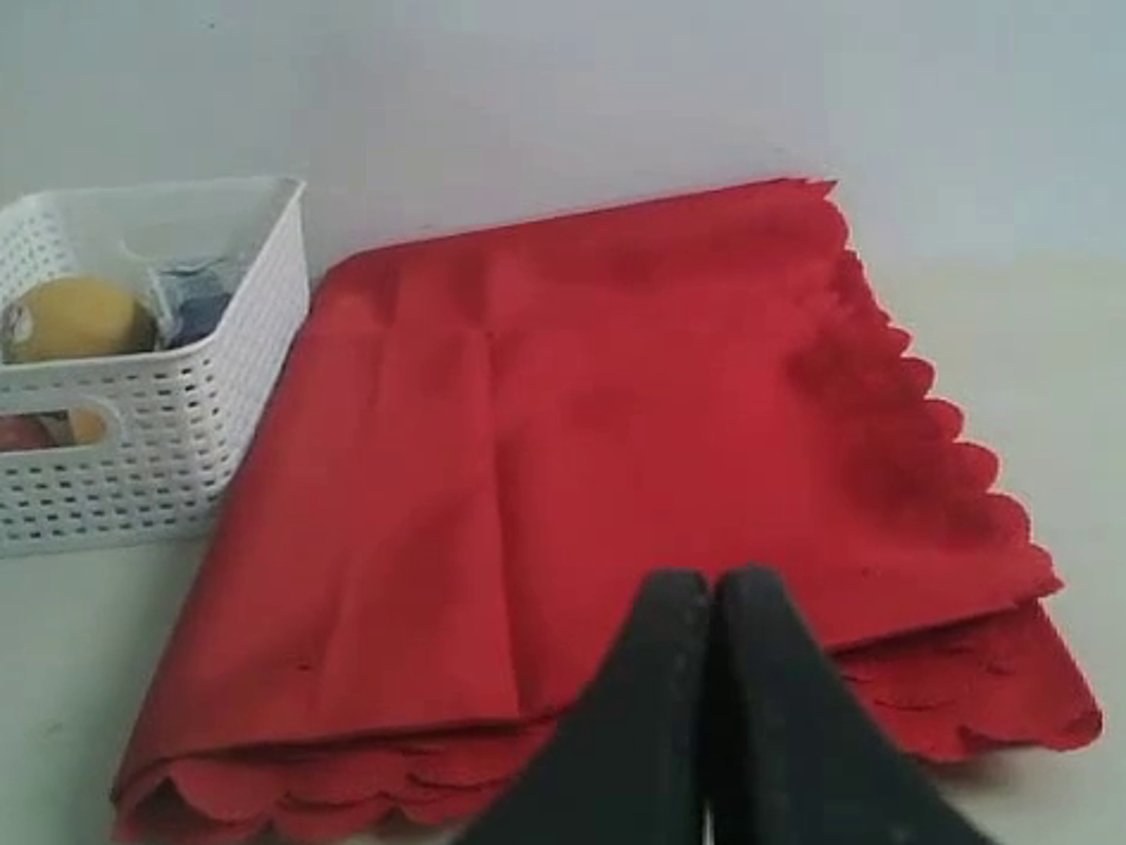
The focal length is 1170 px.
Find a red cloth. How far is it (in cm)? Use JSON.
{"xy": [593, 451], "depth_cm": 52.0}
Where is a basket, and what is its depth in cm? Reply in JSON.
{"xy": [117, 451], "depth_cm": 46.5}
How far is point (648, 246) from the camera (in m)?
0.659
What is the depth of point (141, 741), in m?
0.358
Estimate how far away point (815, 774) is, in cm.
7.9
